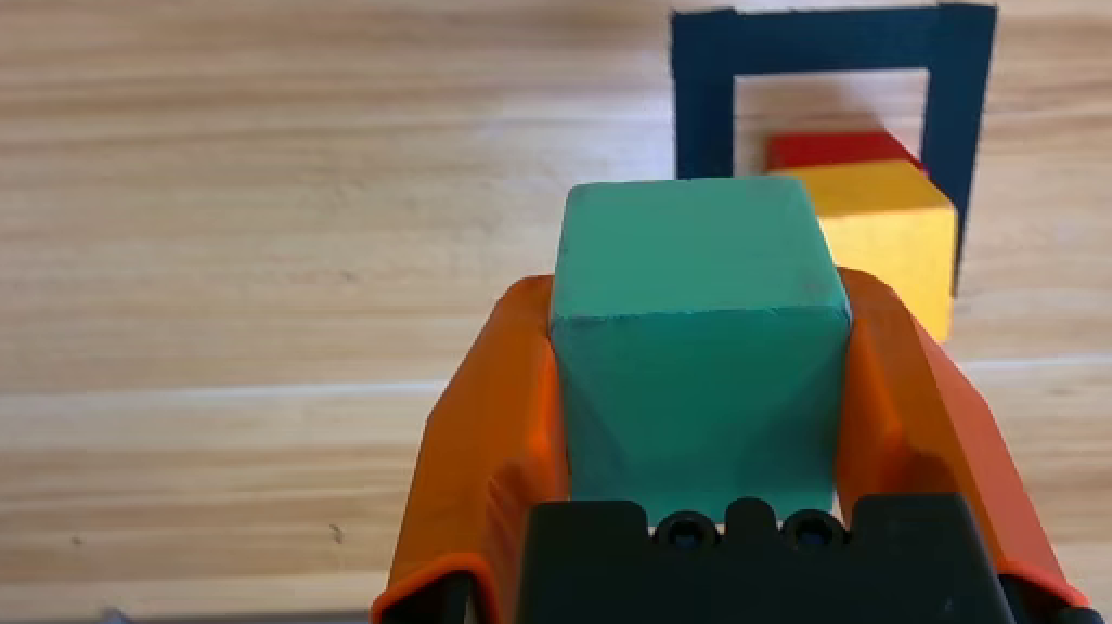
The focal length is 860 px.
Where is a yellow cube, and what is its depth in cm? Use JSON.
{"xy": [889, 222], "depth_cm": 20.7}
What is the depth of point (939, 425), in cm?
10.0
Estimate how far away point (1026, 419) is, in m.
0.33
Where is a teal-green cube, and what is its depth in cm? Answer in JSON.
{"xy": [696, 304], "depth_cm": 11.8}
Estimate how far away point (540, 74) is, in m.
0.27
